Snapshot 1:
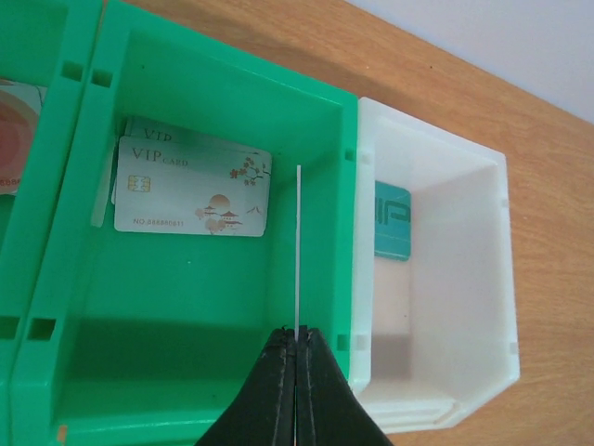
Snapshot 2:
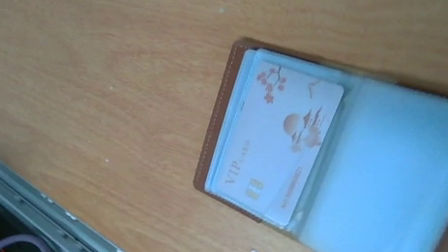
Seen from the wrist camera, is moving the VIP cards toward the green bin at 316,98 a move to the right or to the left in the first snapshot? right
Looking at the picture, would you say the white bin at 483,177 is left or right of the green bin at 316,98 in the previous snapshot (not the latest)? right
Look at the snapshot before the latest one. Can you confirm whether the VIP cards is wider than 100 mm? no
